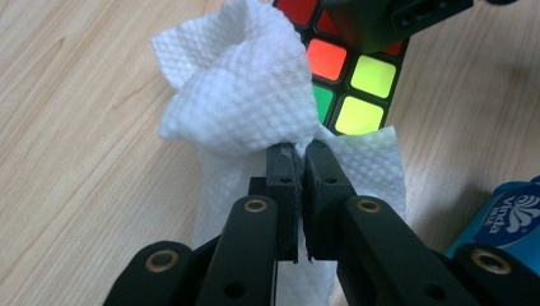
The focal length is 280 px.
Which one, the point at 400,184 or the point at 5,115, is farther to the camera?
the point at 5,115

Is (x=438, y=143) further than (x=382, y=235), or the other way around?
(x=438, y=143)

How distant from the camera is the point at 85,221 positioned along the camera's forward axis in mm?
144

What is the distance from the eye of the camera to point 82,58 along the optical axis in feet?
0.56

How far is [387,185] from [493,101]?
11.7 centimetres

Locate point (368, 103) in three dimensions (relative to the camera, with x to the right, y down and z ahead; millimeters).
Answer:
(35, -18, 98)

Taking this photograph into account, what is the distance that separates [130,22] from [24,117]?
0.08 meters

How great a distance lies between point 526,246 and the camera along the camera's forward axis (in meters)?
0.09

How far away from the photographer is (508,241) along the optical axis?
9.8 cm

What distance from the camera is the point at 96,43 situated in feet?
0.56

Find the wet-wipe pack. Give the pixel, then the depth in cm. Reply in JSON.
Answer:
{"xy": [510, 213], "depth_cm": 10.8}

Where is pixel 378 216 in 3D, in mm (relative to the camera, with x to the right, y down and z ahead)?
(21, 12, 53)

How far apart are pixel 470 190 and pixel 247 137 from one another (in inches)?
5.26

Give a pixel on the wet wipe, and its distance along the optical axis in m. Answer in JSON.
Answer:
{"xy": [245, 101], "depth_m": 0.075}

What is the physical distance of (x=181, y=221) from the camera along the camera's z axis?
0.14m

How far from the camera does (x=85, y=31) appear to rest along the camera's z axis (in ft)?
0.57

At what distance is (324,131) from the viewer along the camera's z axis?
89 millimetres

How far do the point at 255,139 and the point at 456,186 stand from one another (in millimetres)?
125

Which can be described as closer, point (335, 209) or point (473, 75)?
point (335, 209)
